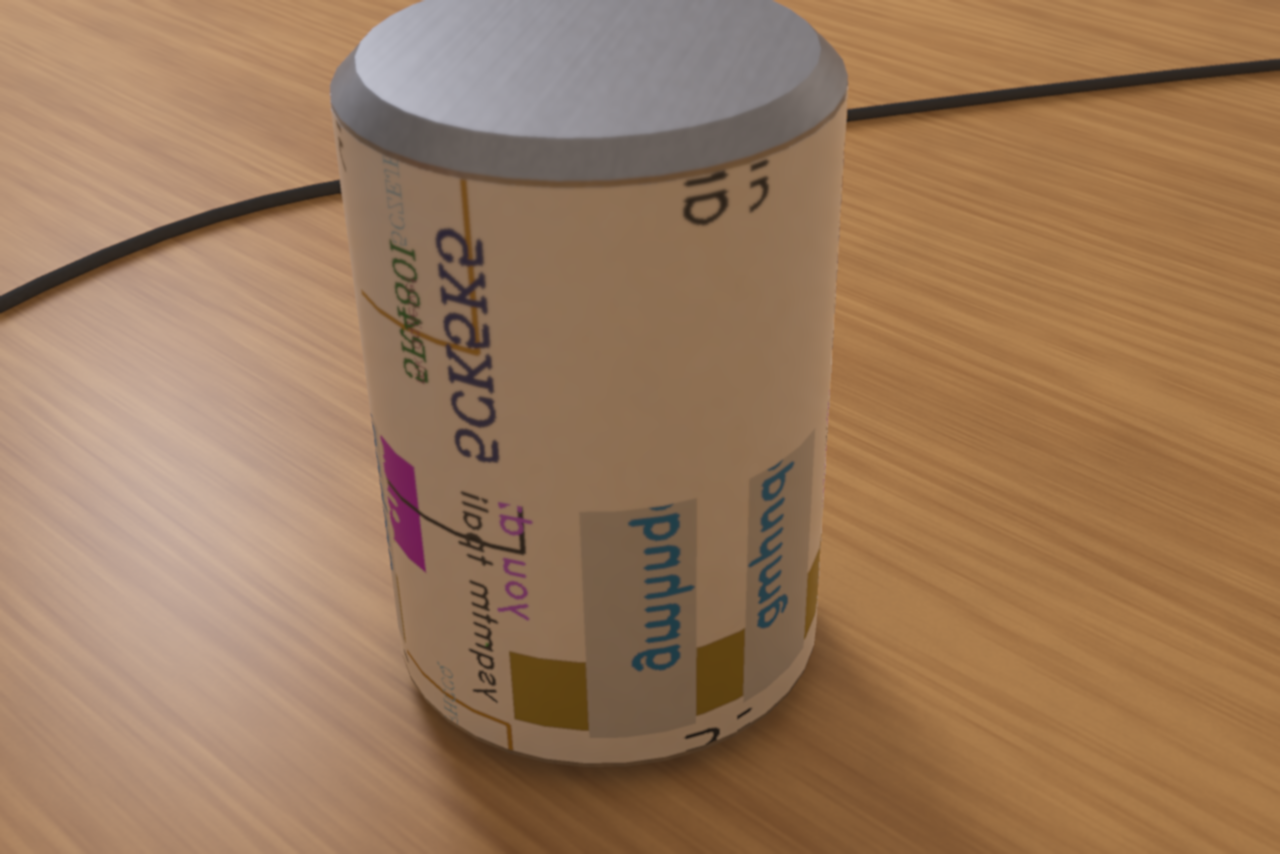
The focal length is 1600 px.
- closer to camera (the can near (x=597, y=357) vs the point at (x=740, y=603)): can near (x=597, y=357)
- the point at (x=646, y=37) distance from lens (inches): 9
- depth reading for the point at (x=1038, y=268) (inches): 16
- nearer the camera, the point at (x=831, y=431) or the point at (x=589, y=434): point at (x=589, y=434)
- the point at (x=256, y=557) distance from viewpoint (inches): 12
- 3D distance between the point at (x=831, y=431) and the point at (x=256, y=557) (inches): 5
- Distance (the point at (x=646, y=37), the can near (x=597, y=357)) (inches): 2
- the point at (x=582, y=291) distance from lens (inches): 8
